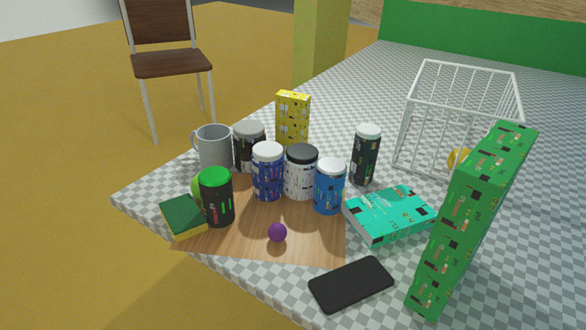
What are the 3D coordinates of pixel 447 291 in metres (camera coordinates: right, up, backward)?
(0.231, -0.189, -0.501)

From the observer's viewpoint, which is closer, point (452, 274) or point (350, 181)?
point (452, 274)

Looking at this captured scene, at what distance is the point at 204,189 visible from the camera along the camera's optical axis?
25.46 inches

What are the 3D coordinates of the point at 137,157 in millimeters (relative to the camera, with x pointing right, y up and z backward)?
(-931, 45, -1993)

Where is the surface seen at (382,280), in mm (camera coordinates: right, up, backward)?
(164, -210, -607)

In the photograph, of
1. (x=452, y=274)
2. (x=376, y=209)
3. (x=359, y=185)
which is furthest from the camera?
(x=359, y=185)

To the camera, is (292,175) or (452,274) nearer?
(452,274)

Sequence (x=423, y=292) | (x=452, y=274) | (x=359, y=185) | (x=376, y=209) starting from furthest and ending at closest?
(x=359, y=185), (x=376, y=209), (x=423, y=292), (x=452, y=274)

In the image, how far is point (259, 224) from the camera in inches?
28.47

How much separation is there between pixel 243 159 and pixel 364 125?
0.307 m

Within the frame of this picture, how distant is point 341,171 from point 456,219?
0.278 m

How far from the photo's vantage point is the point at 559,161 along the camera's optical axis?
96.5cm

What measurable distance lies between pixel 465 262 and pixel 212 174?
1.506 ft

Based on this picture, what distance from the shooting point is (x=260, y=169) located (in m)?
0.723

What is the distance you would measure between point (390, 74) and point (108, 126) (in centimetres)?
186.9

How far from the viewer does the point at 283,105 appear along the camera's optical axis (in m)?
0.866

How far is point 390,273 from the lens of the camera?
630 mm

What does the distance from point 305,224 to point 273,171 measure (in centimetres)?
13.5

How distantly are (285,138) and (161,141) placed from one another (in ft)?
4.841

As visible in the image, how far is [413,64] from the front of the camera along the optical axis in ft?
5.354

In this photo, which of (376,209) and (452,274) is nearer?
(452,274)

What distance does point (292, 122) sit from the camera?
0.884m

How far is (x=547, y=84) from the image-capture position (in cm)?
147.2
